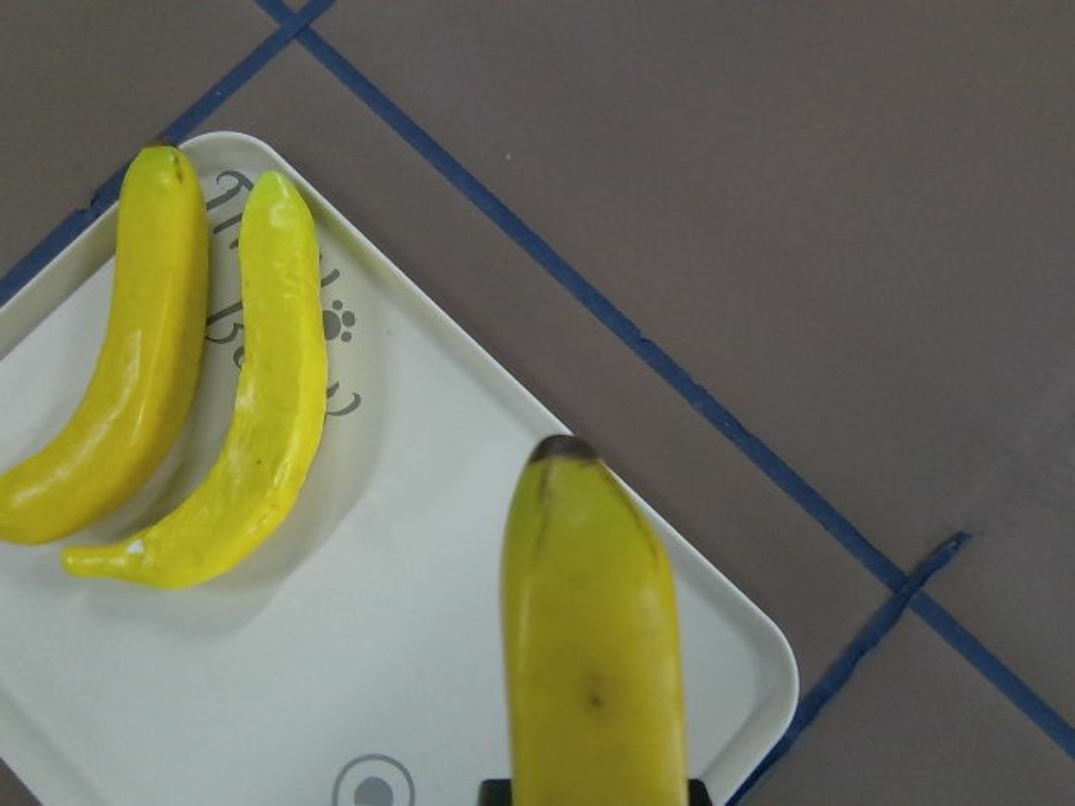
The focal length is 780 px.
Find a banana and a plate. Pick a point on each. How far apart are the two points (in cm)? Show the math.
Banana: at (588, 588), depth ≈ 13.3 cm
Plate: at (330, 672), depth ≈ 34.4 cm
Gap across the image ≈ 13.2 cm
Depth gap = 34.4 - 13.3 = 21.1 cm
Straight-line distance = √(gap across the image² + depth gap²) = √(13.2² + 21.1²) = 24.9 cm
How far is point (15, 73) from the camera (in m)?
0.39
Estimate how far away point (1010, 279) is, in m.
0.38
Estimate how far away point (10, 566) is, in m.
0.35
